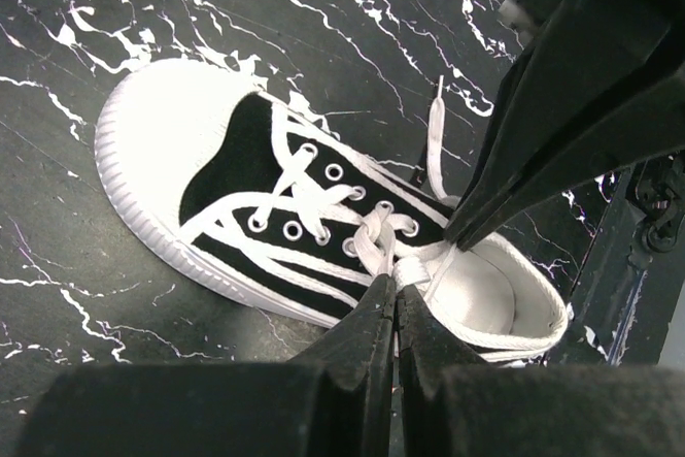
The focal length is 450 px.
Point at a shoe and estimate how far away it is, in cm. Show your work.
Location: (272, 213)
Opposite edges: (104, 107), (520, 357)
Size in the image = sqrt((520 - 104)^2 + (357 - 107)^2) = 485 px
Actual size ≈ 21.8 cm
Depth = focal length * actual size / size in the image = 450 * 21.8 / 485 = 20.2 cm
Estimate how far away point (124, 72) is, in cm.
21.9
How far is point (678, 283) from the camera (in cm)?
42.1
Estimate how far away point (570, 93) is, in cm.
12.2
